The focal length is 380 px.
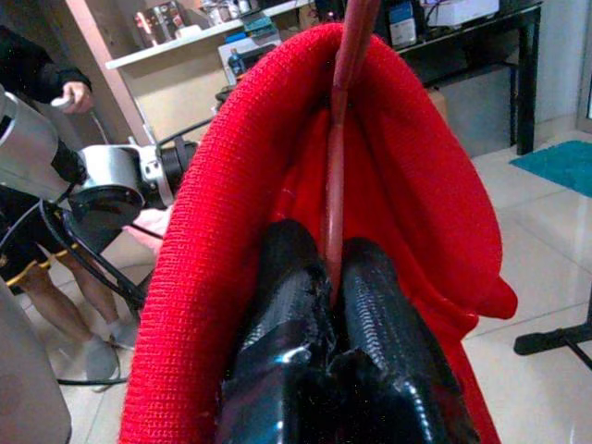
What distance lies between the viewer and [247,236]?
76 mm

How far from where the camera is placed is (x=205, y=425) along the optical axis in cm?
6.1

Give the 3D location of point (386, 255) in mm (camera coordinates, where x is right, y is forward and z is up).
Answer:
(22, 90, -9)

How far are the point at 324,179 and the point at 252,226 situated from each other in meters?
0.033

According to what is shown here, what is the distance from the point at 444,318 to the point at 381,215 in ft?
0.134

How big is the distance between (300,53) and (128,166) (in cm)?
31.4

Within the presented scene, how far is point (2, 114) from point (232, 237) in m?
0.298

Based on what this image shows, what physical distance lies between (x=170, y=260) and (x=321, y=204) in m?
0.049

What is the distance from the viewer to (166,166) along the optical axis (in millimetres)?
362

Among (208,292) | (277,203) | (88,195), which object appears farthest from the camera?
(88,195)

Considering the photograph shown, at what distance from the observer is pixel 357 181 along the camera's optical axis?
111 mm

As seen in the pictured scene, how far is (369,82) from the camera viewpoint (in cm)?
9.4

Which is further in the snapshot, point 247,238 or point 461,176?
point 461,176

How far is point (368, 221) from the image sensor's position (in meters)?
0.115

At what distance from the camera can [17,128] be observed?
281mm

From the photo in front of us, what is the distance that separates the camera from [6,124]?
277 millimetres

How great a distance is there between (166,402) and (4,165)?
0.310 meters

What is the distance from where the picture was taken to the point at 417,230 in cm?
11.4

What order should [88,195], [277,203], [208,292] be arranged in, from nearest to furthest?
[208,292] → [277,203] → [88,195]

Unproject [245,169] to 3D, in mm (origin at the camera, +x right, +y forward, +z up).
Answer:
(-10, 72, 9)

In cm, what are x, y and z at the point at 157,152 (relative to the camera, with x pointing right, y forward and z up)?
(-13.6, 36.7, 6.5)

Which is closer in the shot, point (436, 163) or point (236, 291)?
point (236, 291)

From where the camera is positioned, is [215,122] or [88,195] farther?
[88,195]
